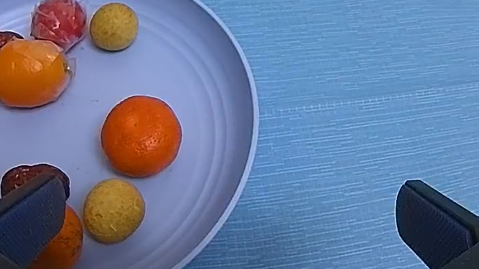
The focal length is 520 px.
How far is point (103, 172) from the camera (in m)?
0.238
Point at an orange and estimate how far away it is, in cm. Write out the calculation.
Location: (141, 132)
Opposite edges: (121, 101), (160, 171)
Size in pixels = √((160 − 121)² + (171 − 101)²) = 80 px
True size ≈ 3.6 cm
Depth = focal length × true size ÷ size in pixels = 520 × 3.6 ÷ 80 = 23.4 cm
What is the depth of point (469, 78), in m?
0.281
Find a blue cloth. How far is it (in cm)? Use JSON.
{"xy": [469, 6], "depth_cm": 31.6}
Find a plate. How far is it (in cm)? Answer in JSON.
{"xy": [184, 58], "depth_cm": 27.8}
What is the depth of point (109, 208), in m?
0.205
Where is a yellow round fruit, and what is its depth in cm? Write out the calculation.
Location: (115, 203)
Opposite edges: (91, 189), (133, 232)
Size in pixels = √((133 − 91)² + (232 − 189)²) = 60 px
True size ≈ 2.6 cm
Depth = focal length × true size ÷ size in pixels = 520 × 2.6 ÷ 60 = 22.5 cm
